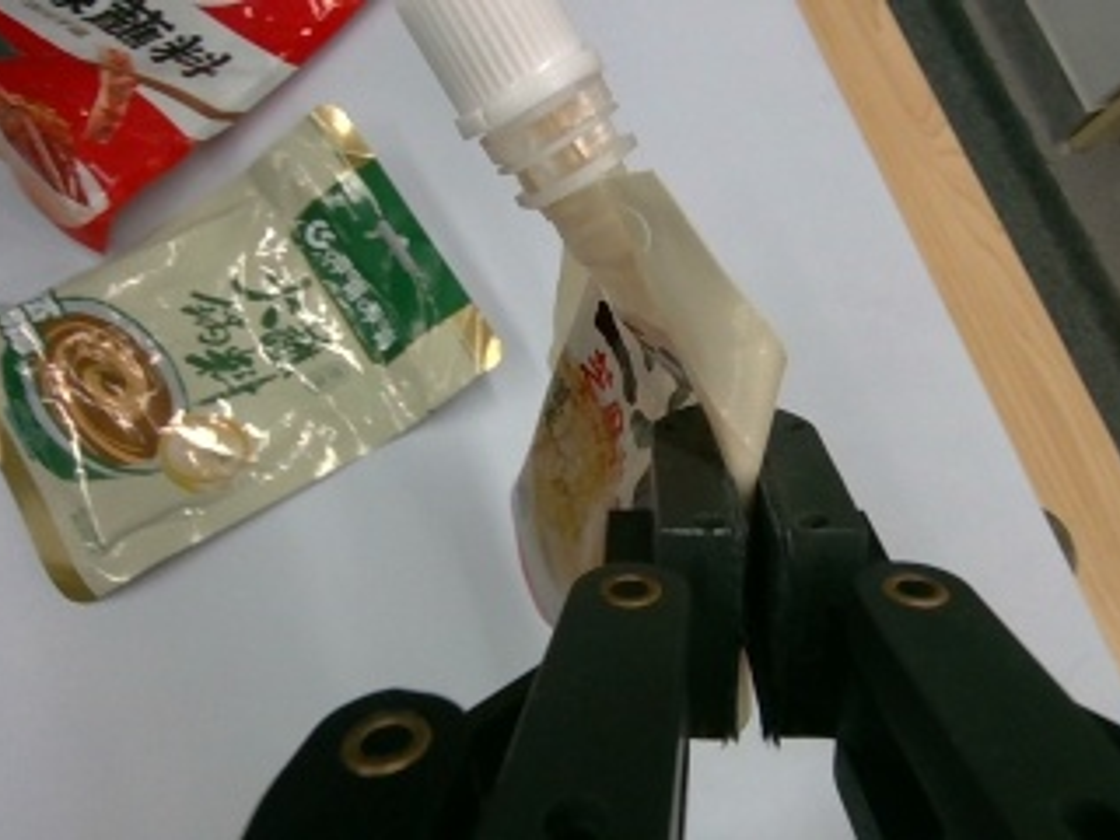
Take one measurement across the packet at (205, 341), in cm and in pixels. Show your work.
Actual span ≈ 11.2 cm
Opposite edges: (151, 240), (288, 493)
Span in pixels = √((288 − 151)² + (493 − 240)²) = 288 px
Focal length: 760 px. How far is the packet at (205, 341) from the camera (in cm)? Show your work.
Depth = focal length × actual span ÷ span in pixels = 760 × 11.2 ÷ 288 = 29.6 cm
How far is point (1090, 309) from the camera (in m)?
1.301
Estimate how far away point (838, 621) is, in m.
0.078
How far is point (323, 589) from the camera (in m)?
0.286
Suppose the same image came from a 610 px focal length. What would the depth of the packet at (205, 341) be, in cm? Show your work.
Depth = focal length × actual span ÷ span in pixels = 610 × 11.2 ÷ 288 = 23.7 cm
